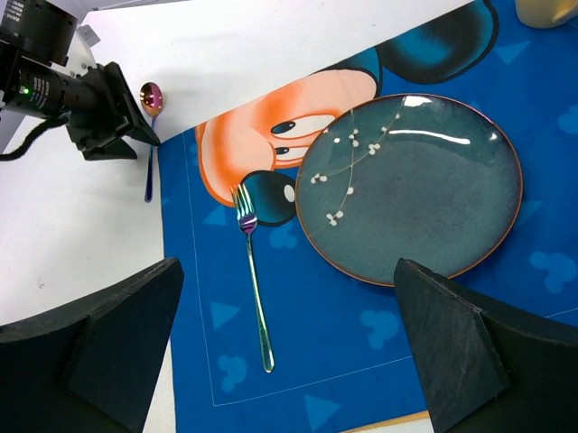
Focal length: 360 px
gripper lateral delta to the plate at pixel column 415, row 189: 5.1 in to the right.
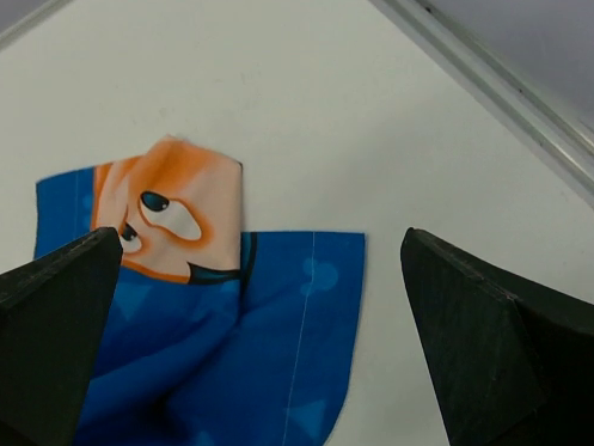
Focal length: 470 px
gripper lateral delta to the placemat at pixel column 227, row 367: 0.9 in to the left.
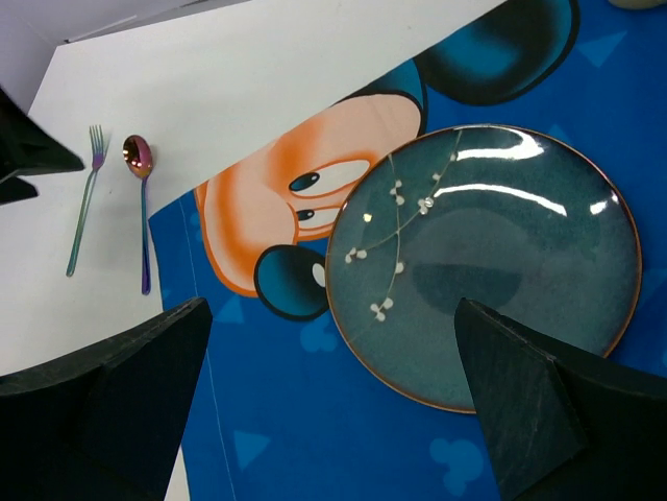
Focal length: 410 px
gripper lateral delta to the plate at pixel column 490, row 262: 4.6 in to the right.
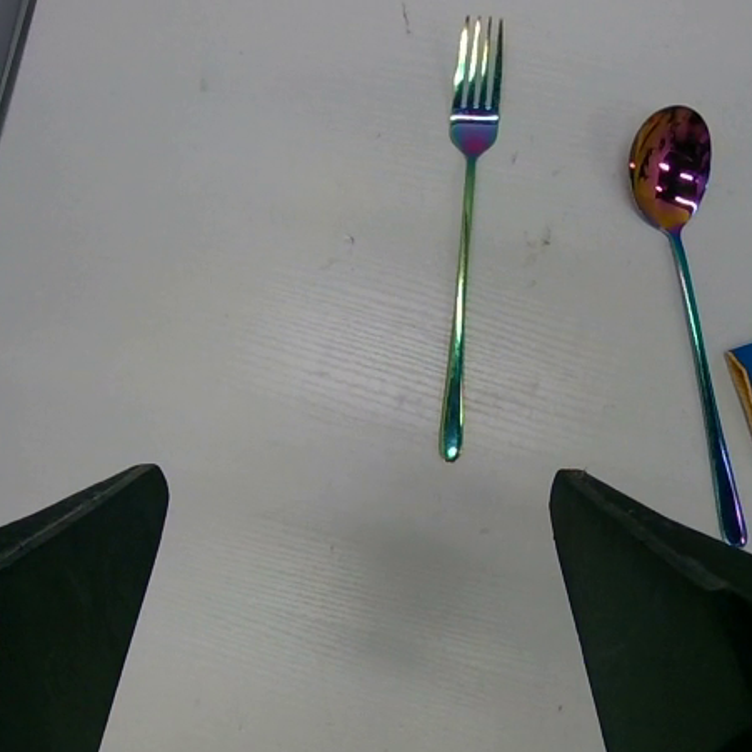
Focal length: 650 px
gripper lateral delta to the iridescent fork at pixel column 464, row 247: 1.8 in to the right.
